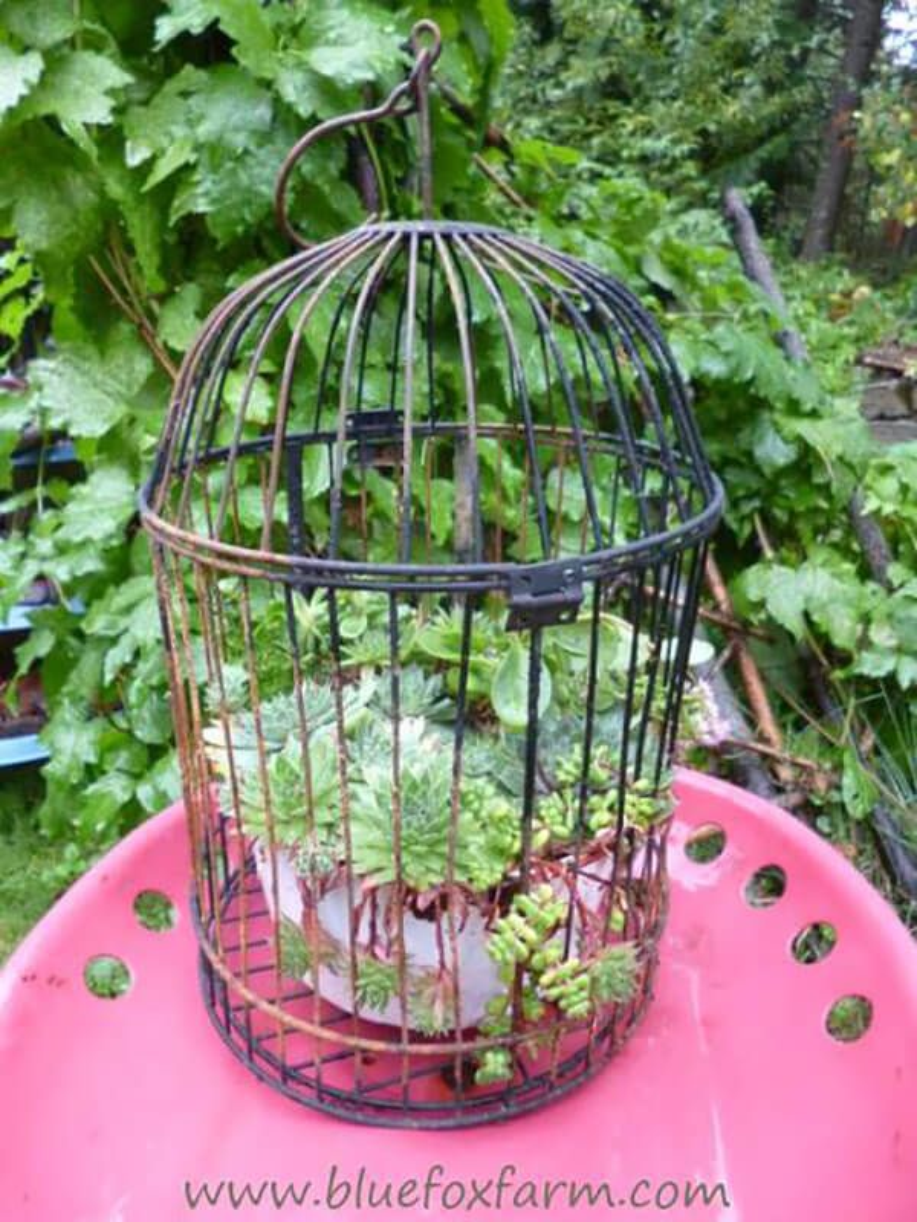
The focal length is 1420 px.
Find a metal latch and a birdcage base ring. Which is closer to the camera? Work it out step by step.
Metal latch: at (544, 596), depth ≈ 46.7 cm
Birdcage base ring: at (375, 1051), depth ≈ 54.6 cm
Comparison: 46.7 < 54.6
Closer: metal latch
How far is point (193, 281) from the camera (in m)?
0.820
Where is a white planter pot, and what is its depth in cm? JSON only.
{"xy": [413, 938], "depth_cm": 55.0}
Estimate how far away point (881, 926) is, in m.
0.622
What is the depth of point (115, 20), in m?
0.750
